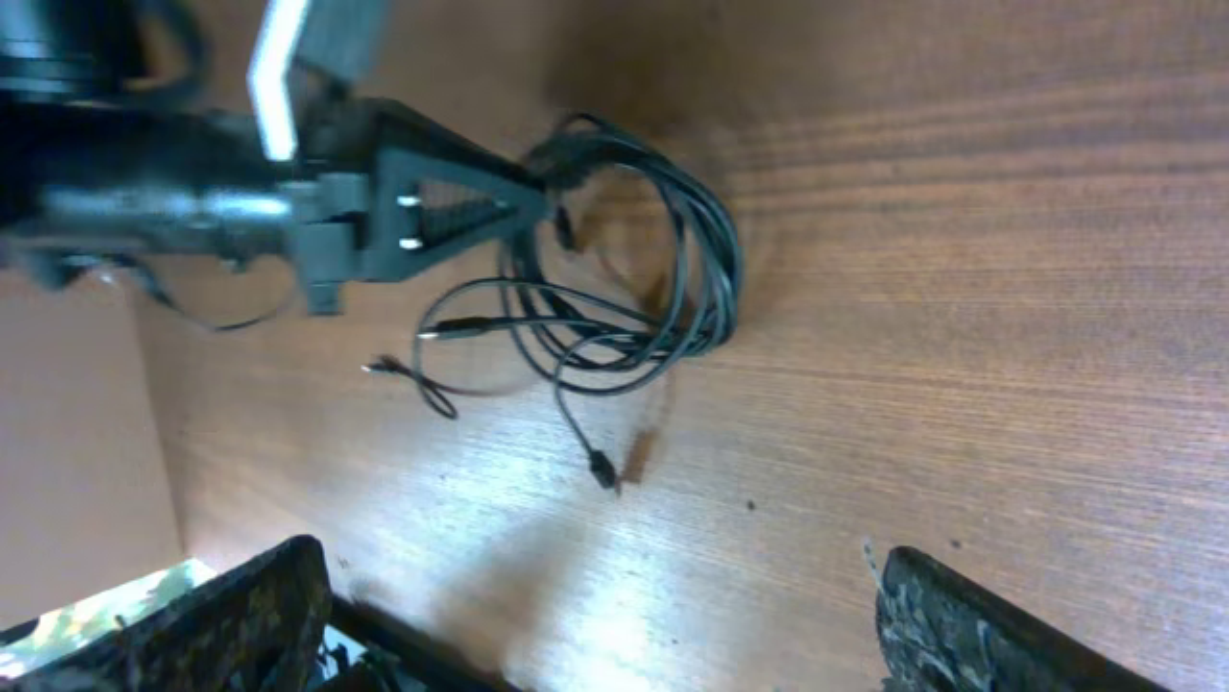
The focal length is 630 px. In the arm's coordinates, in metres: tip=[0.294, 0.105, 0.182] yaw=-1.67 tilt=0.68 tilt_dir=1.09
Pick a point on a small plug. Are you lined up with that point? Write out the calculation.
Small plug: at (603, 471)
Where the gripper would land if lowered straight down: (905, 359)
Offset right in the image ≈ -0.150 m
Offset up in the image ≈ -0.085 m
Image right, in the arm's axes = (cos(yaw), sin(yaw)) = (cos(-1.67), sin(-1.67)) = (-0.099, -0.995)
Image up, in the arm's axes = (-sin(yaw), cos(yaw)) = (0.995, -0.099)
Move = offset right × image right + offset up × image up = -0.150 × (-0.099, -0.995) + (-0.085) × (0.995, -0.099) = (-0.070, 0.158) m
New position = tip + move = (0.294, 0.105) + (-0.070, 0.158) = (0.224, 0.263) m
Distance to move = √((-0.070)² + 0.158²) = 0.173 m
Lined up (within 0.02 m)? 0.173 ≥ 0.02, so no
